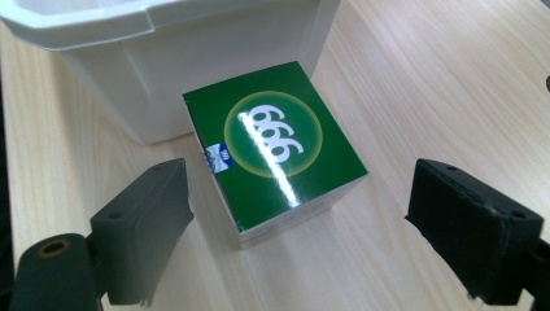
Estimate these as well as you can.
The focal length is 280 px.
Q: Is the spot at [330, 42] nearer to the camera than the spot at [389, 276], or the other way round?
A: The spot at [389, 276]
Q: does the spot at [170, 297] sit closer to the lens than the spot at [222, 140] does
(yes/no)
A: No
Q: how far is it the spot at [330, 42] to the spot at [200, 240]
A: 227 mm
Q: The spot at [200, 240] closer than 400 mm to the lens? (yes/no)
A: Yes
